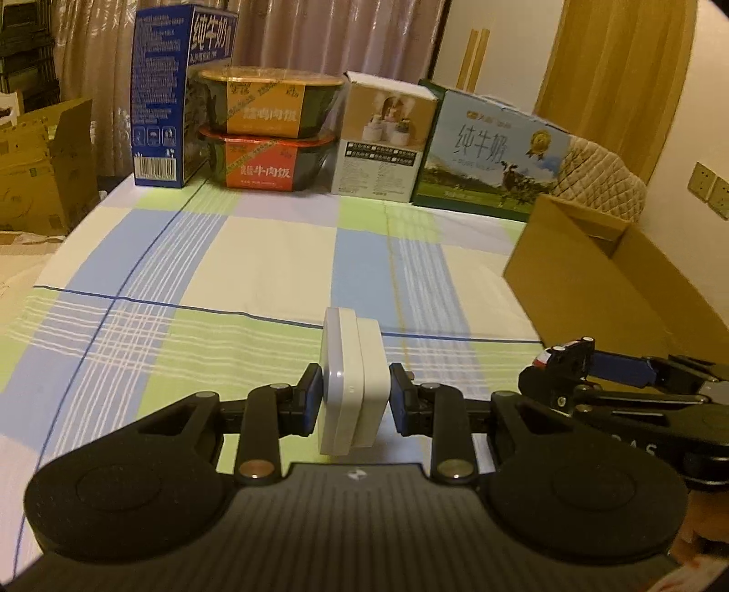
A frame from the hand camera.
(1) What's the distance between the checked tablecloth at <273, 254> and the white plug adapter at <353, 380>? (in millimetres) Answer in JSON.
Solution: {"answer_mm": 277}
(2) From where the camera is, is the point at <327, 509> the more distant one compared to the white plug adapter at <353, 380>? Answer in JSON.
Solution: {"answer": false}
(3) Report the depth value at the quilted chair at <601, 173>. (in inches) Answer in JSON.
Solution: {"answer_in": 25.1}
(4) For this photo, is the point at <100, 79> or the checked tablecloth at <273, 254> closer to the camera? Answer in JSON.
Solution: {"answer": "checked tablecloth at <273, 254>"}
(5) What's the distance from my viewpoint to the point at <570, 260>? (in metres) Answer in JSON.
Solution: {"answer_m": 0.307}
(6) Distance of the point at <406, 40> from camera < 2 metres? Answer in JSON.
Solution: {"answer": true}
